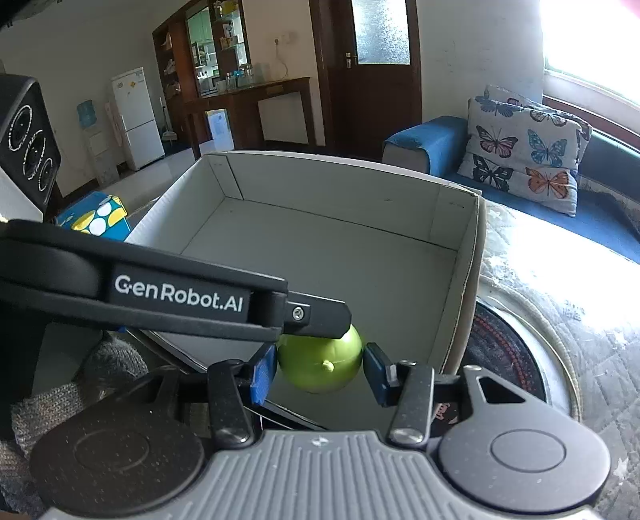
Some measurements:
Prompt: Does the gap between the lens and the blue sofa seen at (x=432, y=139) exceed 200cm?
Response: No.

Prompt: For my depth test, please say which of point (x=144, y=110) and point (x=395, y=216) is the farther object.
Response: point (x=144, y=110)

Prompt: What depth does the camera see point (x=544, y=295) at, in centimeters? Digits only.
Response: 25.2

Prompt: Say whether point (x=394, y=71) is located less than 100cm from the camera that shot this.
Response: No.

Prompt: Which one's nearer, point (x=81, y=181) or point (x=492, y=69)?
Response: point (x=492, y=69)

